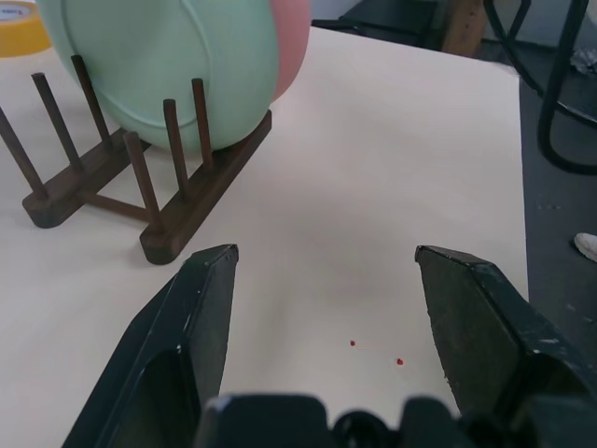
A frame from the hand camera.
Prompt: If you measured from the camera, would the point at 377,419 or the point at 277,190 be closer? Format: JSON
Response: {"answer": "point at 377,419"}

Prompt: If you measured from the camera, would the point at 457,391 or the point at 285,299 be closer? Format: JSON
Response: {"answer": "point at 457,391"}

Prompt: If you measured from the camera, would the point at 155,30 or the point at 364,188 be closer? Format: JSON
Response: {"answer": "point at 155,30"}

